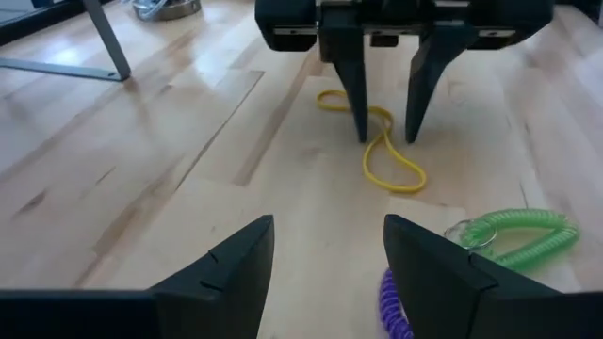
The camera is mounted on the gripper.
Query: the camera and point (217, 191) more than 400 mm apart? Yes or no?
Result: no
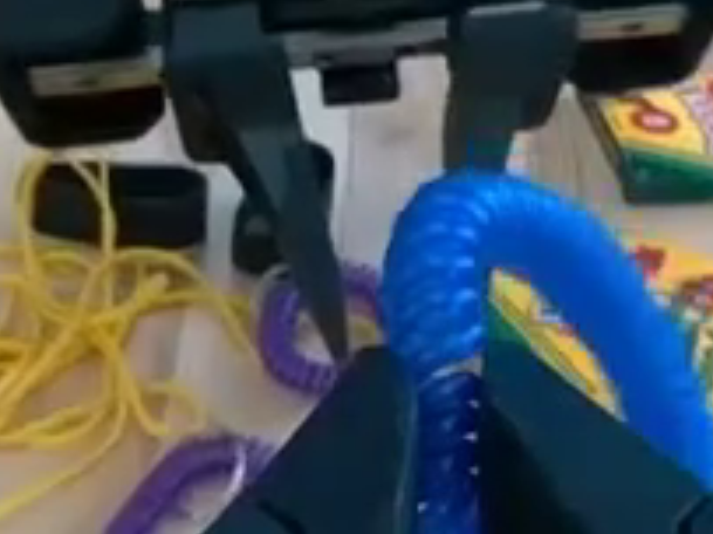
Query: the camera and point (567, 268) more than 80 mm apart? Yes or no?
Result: yes
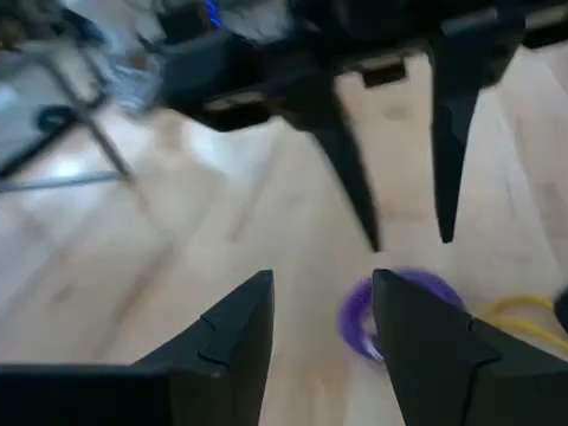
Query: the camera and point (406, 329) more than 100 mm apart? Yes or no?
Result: no
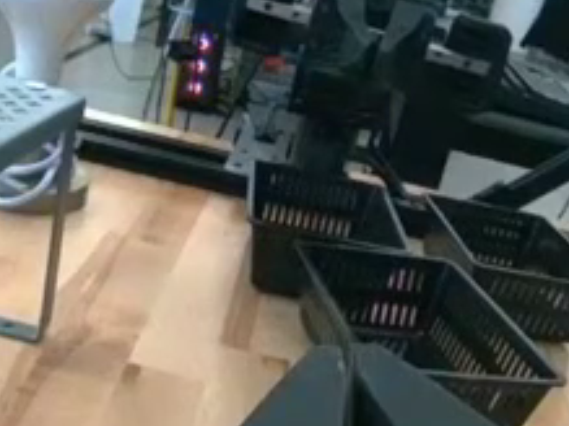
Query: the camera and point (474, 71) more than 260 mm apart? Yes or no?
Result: yes
